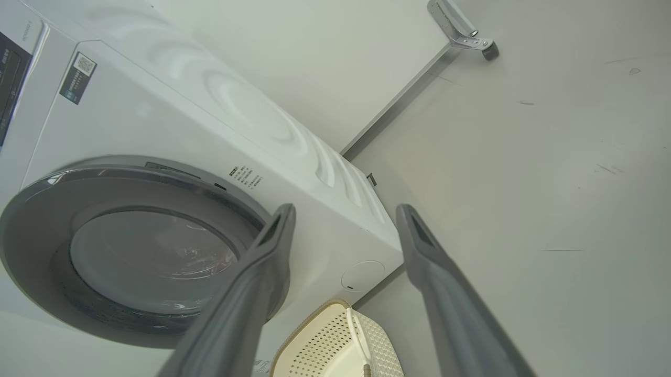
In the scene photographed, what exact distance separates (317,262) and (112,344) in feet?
1.58

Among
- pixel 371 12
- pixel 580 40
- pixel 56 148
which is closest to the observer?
pixel 56 148

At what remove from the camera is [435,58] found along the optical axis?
91.3 cm

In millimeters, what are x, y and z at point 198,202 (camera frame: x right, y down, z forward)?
(-196, 25, 376)

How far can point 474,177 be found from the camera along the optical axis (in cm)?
61.2

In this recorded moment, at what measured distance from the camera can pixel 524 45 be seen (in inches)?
28.05

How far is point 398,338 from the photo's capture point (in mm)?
533

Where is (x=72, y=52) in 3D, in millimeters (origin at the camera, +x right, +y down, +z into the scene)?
(-300, -152, 281)

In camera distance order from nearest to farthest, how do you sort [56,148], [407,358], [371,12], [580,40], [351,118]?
[56,148]
[407,358]
[580,40]
[371,12]
[351,118]

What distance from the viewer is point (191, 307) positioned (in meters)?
0.55

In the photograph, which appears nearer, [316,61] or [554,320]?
[554,320]

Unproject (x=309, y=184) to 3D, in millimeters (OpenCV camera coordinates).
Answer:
(-43, -2, 466)

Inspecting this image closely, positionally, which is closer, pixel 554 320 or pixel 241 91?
pixel 554 320

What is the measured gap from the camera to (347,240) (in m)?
0.52

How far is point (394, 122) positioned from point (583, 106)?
23.08 inches

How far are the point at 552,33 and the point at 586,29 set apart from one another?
0.276 feet

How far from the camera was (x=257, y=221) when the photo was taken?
0.40 meters

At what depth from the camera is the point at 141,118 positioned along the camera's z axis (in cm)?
33.1

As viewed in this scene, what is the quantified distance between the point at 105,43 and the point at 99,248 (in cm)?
36.9

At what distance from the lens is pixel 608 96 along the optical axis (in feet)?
1.57

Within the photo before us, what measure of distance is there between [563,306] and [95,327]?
0.82m

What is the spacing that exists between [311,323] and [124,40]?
60.7cm
